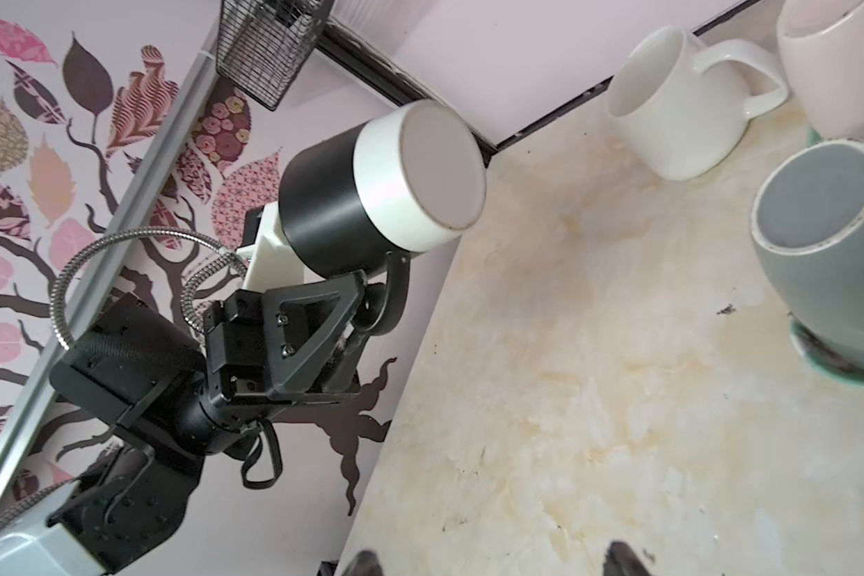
Tapping the mug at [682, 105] on its left edge sends it which way, away from the centre or toward the centre of the image?
Away from the centre
If I slice the image with a vertical cut through the gripper, which piece, left or right, would not contain the mug?
Left
